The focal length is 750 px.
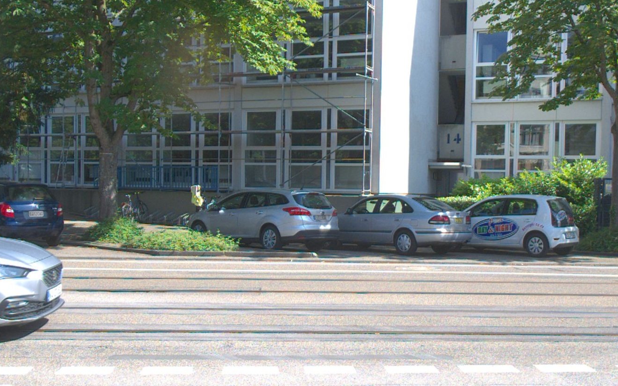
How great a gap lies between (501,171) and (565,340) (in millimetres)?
24400

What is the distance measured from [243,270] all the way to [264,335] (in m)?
6.31

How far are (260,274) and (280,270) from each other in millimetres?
874

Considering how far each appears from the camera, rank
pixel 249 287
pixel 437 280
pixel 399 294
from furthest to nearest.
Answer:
1. pixel 437 280
2. pixel 249 287
3. pixel 399 294

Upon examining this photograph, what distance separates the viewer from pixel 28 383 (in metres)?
6.04

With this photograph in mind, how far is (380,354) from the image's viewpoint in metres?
7.23

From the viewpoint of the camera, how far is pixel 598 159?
30.0 m

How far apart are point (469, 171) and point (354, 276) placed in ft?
65.5

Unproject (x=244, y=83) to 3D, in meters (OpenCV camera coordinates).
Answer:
(-2.43, -3.90, 28.48)

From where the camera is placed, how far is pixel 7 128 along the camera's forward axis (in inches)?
974

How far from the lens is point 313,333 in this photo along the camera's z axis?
8.04 meters

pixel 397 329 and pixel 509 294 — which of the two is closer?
pixel 397 329

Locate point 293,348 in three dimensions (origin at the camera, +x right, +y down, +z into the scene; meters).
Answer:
(-0.15, 1.45, 7.34)

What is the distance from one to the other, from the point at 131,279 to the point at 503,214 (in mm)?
10128

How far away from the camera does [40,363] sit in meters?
6.75

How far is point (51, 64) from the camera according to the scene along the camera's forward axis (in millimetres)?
23578

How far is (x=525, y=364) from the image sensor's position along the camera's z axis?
683cm

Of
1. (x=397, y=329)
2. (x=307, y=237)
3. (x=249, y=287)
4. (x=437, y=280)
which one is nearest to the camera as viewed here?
(x=397, y=329)

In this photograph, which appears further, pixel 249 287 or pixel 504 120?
pixel 504 120

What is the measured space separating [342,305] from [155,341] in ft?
9.74

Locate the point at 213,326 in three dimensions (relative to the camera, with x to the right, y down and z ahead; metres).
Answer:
(-1.06, 1.41, 8.34)

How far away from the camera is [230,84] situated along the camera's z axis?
93.4 ft

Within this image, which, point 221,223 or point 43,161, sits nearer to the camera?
point 221,223
